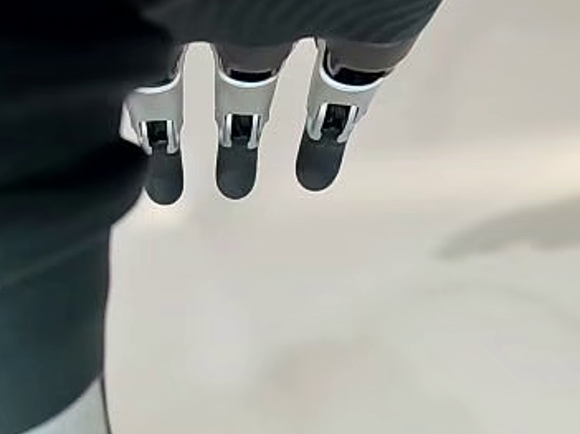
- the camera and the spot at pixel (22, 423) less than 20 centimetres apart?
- yes
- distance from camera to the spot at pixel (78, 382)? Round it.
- From the lens, the spot at pixel (78, 382) is about 7 centimetres away.
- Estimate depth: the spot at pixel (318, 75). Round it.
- The range from the camera to the spot at pixel (318, 75) is 14 centimetres.
